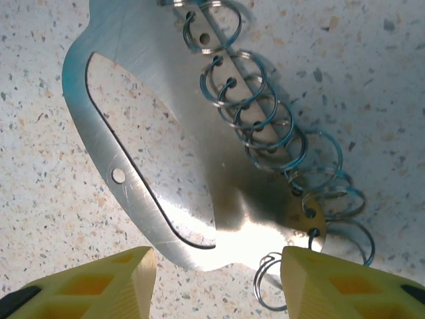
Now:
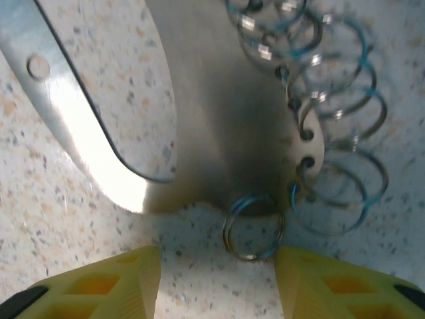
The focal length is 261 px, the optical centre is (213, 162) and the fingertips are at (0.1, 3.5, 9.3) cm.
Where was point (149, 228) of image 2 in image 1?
[201, 281]
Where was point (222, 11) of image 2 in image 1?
[234, 135]
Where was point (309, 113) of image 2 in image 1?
[310, 197]
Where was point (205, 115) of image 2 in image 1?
[233, 201]
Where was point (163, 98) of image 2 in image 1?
[201, 190]
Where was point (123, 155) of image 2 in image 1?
[178, 231]
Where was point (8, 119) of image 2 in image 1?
[101, 209]
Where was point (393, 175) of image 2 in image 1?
[391, 238]
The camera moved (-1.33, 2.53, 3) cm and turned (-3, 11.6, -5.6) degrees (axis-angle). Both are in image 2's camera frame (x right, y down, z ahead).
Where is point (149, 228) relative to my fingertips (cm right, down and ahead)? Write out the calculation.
Same point in image 1: (201, 281)
Lens distortion: small
With the camera's turn undone = (201, 281) rotated by (3, -11.6, 5.6) degrees = (137, 264)
Disparity in y = 264 - 228 = 36 px
Pixels from centre = 264 - 162 = 102 px
Depth = (focal length × move down - pixels from centre × move ahead) / disparity = (261 × 2.53 - 102 × 3) / 36 = (660.33 - 306) / 36 = 354.33 / 36 = 9.8 cm
Right of the camera = (x - centre x) × depth / focal length = (149 - 213) × 9.8 / 261 = -2.4 cm
Down from the camera = (y - centre y) × depth / focal length = (228 - 162) × 9.8 / 261 = 2.5 cm
From the fingertips = (right, down, depth) - fingertips = (-2.4, 2.5, 9.8) - (0.1, 3.5, 9.3) = (-2.5, -1.0, 0.5) cm
Would the fingertips close on that exact spot? maybe
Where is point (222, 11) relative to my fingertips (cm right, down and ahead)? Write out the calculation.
Same point in image 1: (234, 135)
Lens distortion: small
With the camera's turn undone = (234, 135) rotated by (3, -11.6, 5.6) degrees = (184, 121)
Disparity in y = 121 - 11 = 110 px
Pixels from centre = 121 - 162 = -41 px
Depth = (focal length × move down - pixels from centre × move ahead) / disparity = (261 × 2.53 - (-41) × 3) / 110 = (660.33 - (-123)) / 110 = 783.33 / 110 = 7.1 cm
Right of the camera = (x - centre x) × depth / focal length = (222 - 213) × 7.1 / 261 = 0.2 cm
Down from the camera = (y - centre y) × depth / focal length = (11 - 162) × 7.1 / 261 = -4.1 cm
From the fingertips = (right, down, depth) - fingertips = (0.2, -4.1, 7.1) - (0.1, 3.5, 9.3) = (0.1, -7.6, -2.2) cm
Would the fingertips close on that exact spot? no
